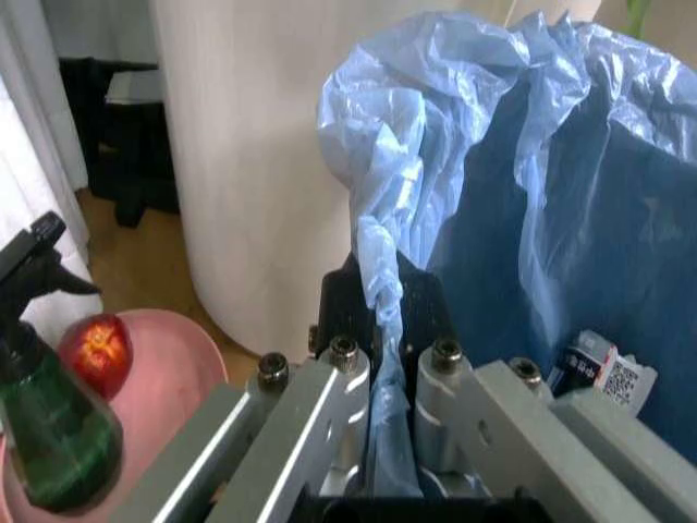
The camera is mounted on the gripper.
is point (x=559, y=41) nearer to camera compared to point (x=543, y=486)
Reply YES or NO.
NO.
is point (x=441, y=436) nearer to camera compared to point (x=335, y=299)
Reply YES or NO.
YES.
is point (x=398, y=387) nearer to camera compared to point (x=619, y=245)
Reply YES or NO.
YES.
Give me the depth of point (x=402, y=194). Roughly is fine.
0.11m.
